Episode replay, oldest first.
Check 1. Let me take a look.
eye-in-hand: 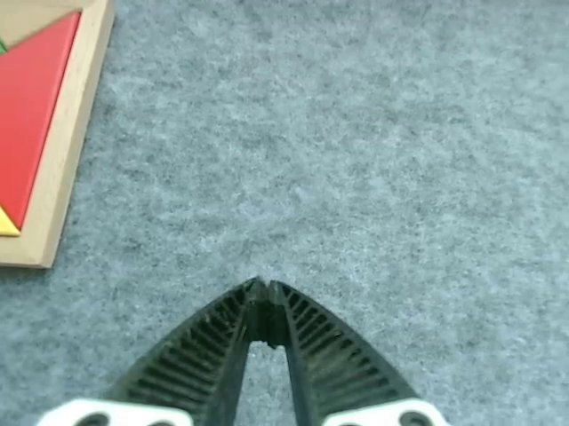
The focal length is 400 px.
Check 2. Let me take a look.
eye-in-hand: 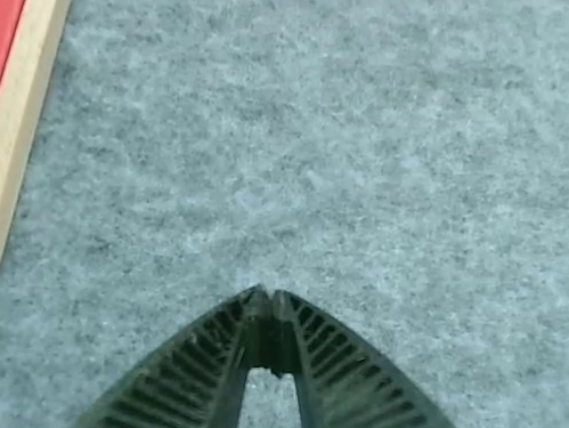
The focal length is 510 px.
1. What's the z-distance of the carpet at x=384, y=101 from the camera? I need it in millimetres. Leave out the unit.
168
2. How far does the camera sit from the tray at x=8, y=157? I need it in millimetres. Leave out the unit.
152
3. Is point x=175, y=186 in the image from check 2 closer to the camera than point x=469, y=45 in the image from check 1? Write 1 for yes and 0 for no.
1
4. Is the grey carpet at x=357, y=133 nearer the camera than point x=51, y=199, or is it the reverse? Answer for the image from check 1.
point x=51, y=199
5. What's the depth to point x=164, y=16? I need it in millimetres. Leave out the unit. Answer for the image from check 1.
184
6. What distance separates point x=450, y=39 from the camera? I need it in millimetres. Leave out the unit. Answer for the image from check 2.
175
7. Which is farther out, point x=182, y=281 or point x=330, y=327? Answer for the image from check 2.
point x=182, y=281
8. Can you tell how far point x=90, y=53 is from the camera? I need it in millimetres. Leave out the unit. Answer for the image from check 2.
172
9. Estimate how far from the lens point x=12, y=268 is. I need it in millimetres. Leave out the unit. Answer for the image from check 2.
152
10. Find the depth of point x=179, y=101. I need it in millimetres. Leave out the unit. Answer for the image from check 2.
167
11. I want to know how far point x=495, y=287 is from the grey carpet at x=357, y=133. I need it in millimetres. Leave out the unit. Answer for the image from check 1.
81
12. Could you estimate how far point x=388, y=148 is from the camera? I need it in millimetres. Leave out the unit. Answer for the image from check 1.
169
